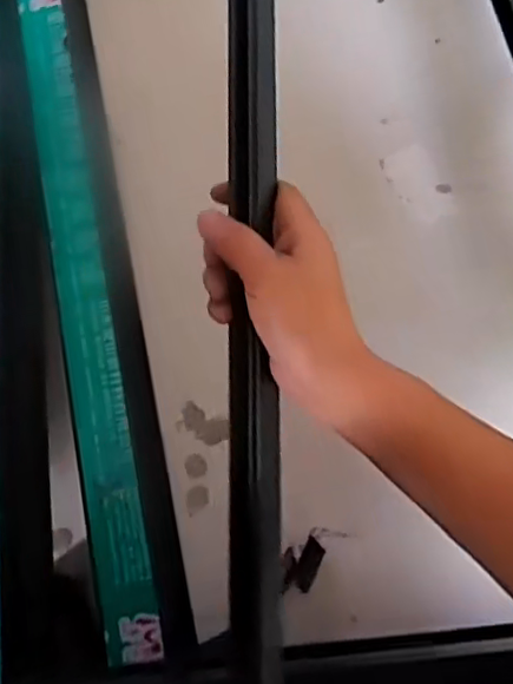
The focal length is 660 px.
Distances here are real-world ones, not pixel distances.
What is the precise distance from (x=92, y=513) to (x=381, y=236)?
35.8 centimetres

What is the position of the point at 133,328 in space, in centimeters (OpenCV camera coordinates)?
(-11.0, -1.8, 59.0)

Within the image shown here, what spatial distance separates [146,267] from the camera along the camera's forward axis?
0.618 metres

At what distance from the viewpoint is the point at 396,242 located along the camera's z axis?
661 mm

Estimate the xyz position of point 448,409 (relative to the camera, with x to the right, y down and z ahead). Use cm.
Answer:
(9.2, 2.6, 36.4)

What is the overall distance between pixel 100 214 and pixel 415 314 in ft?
0.989

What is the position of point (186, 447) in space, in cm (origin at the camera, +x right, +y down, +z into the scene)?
(-6.6, 8.2, 62.5)

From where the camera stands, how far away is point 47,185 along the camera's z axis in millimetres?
553

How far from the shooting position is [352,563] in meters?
0.647

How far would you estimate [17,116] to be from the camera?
55.1cm

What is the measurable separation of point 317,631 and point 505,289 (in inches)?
13.41

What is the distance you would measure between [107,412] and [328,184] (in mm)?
306

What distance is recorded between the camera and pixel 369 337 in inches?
25.53

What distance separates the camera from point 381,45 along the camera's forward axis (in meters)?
0.680

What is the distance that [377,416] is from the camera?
1.195ft

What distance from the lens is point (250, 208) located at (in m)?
0.387
